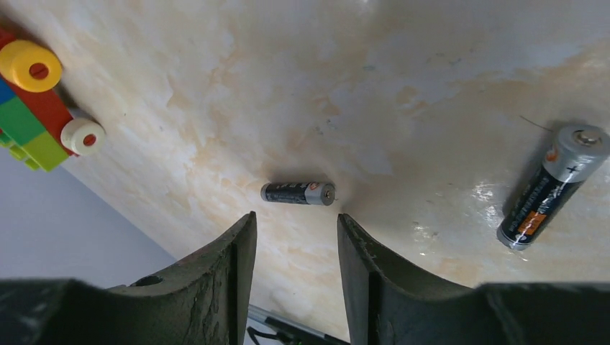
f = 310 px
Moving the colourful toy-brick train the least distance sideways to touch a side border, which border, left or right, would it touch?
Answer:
Left.
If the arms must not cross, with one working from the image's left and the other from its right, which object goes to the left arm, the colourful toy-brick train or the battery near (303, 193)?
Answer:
The colourful toy-brick train.
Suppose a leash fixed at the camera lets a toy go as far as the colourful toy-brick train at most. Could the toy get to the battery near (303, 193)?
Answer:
Yes.
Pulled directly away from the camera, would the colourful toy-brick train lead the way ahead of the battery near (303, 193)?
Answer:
Yes.
